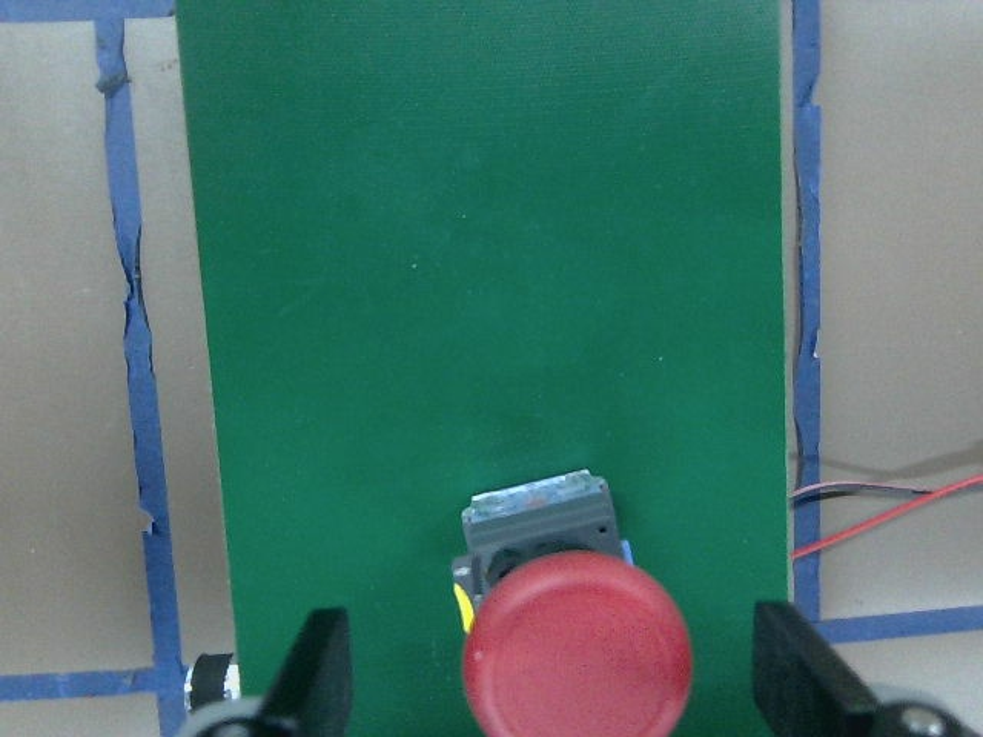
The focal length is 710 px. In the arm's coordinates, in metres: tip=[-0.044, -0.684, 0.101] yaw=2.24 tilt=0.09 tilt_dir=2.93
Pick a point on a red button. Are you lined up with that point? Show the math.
Red button: at (578, 644)
Going straight down, the gripper lands at: (547, 625)
Error right in the image: about 0.006 m
Error up in the image: about 0.001 m
Image right, in the arm's axes = (cos(yaw), sin(yaw)) = (cos(2.24), sin(2.24)) = (-0.620, 0.784)
Image up, in the arm's axes = (-sin(yaw), cos(yaw)) = (-0.784, -0.620)
Move = error right * image right + error up * image up = 0.006 * (-0.620, 0.784) + 0.001 * (-0.784, -0.620) = (-0.005, 0.004) m
New position = tip + move = (-0.044, -0.684) + (-0.005, 0.004) = (-0.049, -0.680) m
Length of the move = sqrt((-0.005)^2 + 0.004^2) = 0.006 m
Lined up (within 0.02 m)? 0.006 < 0.02, so yes
